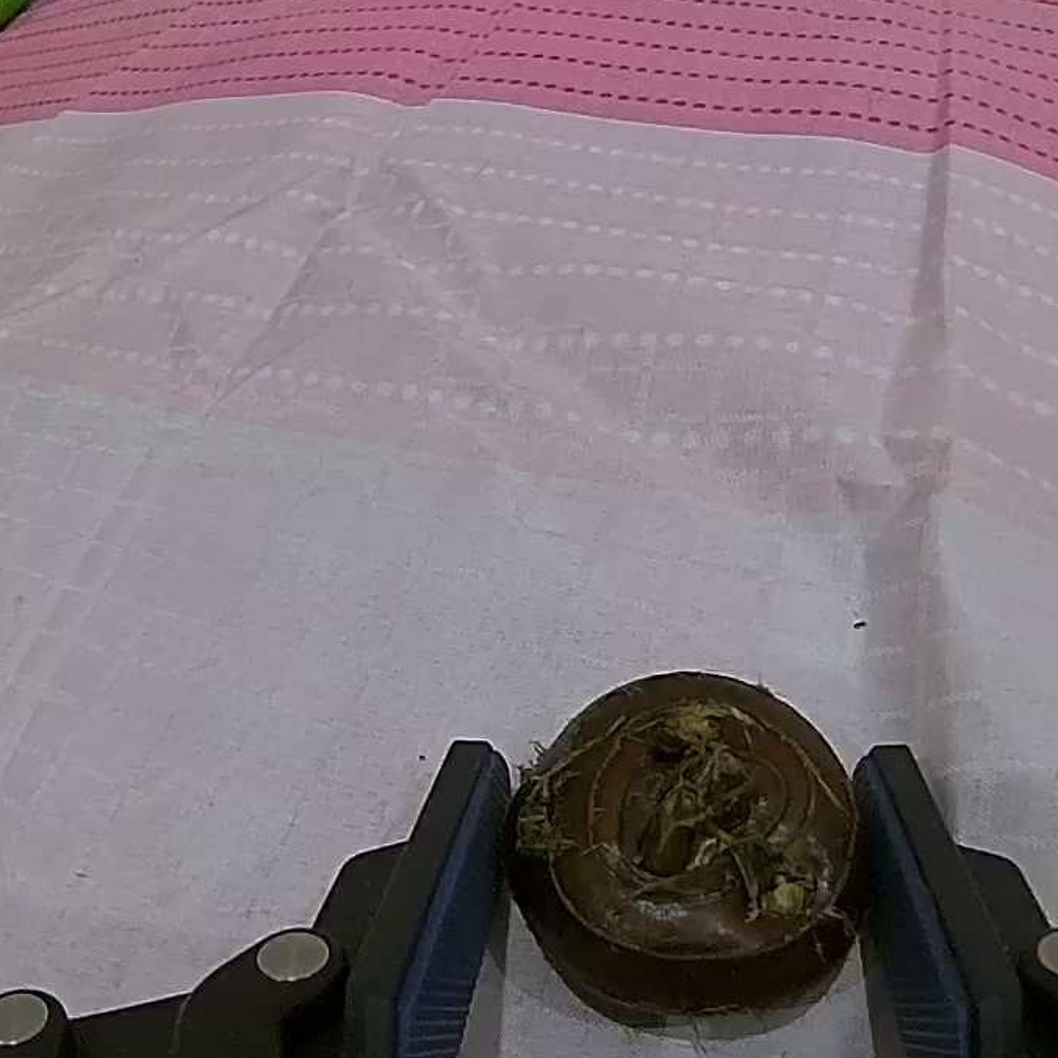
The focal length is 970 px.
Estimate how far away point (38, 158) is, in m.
0.252
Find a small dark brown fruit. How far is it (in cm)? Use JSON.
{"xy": [684, 825], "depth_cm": 10.1}
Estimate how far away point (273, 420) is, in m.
0.171
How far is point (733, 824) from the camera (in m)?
0.100
